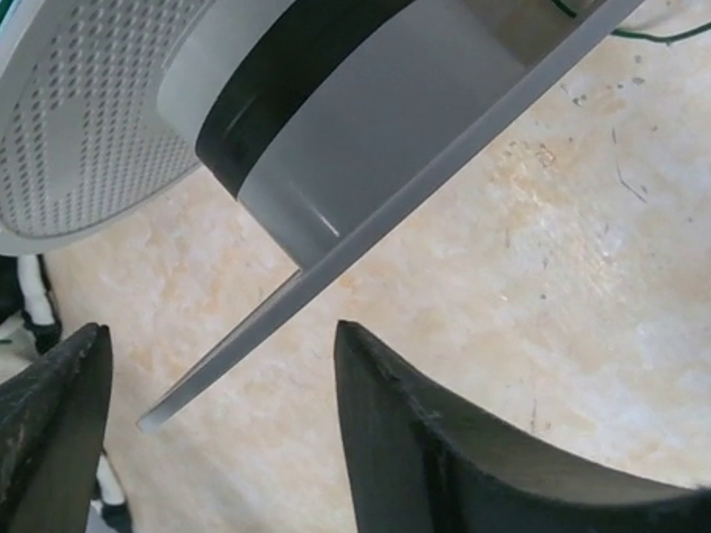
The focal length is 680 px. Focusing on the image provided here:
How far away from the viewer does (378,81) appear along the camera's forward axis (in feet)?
0.492

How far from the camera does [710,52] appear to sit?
0.235 metres

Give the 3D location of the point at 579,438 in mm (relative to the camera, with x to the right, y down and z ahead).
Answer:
(107, 84, 354)

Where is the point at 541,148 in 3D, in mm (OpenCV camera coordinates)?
(72, -47, 281)

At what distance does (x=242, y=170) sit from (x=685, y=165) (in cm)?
17.2

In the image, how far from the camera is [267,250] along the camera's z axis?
399 millimetres

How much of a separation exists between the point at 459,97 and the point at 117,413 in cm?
59.0

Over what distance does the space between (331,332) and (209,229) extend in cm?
9.9

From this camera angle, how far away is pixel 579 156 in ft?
0.903

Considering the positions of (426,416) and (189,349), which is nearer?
(426,416)

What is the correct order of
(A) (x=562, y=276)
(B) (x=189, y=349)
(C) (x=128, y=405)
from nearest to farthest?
(A) (x=562, y=276)
(B) (x=189, y=349)
(C) (x=128, y=405)

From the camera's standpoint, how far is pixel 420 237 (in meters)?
0.336

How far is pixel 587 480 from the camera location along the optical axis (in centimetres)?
7.1

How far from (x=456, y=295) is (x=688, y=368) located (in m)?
0.100

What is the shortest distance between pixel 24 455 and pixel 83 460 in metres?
0.033

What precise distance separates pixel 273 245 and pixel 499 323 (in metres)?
0.134

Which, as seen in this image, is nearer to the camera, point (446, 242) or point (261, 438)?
point (446, 242)

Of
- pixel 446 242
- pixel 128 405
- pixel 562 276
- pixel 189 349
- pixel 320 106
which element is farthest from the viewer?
pixel 128 405

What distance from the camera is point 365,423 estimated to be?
0.120 metres

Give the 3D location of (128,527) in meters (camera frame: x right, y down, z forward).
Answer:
(-0.273, 0.315, 0.787)

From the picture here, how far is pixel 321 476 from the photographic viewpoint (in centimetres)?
50.2

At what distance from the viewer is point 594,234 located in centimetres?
29.0

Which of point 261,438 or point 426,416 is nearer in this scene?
point 426,416
